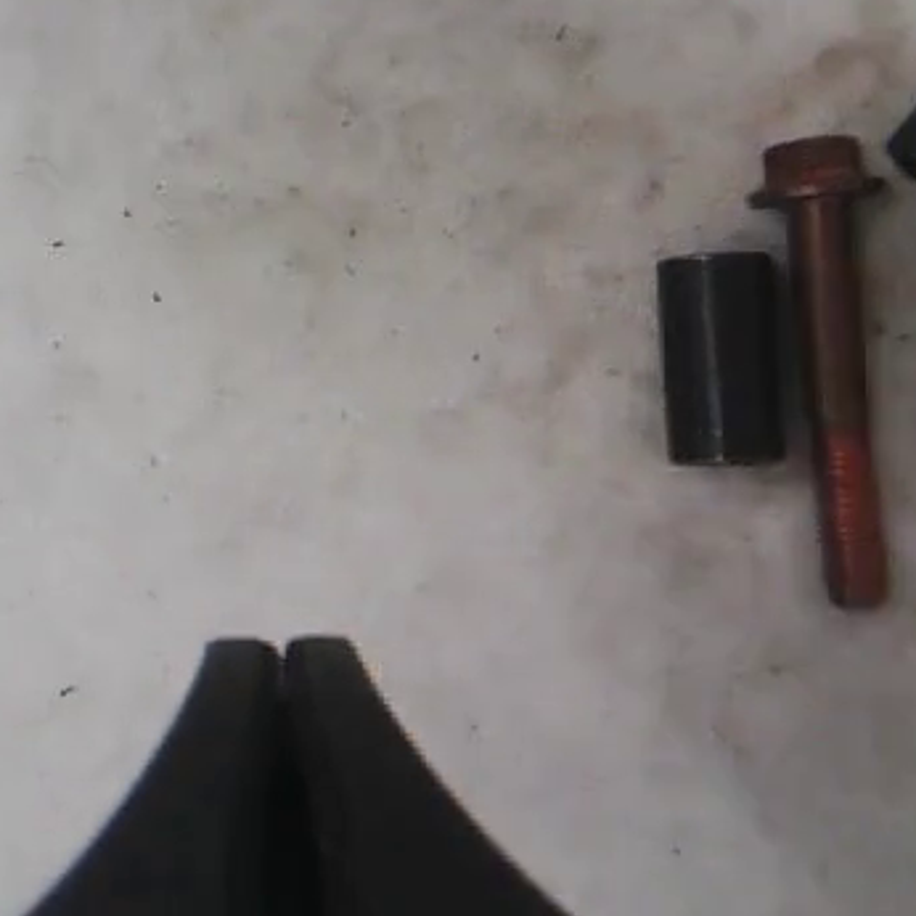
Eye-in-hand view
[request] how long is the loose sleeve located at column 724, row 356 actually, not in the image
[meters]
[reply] 0.034 m
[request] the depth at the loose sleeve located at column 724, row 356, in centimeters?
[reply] 20.7 cm
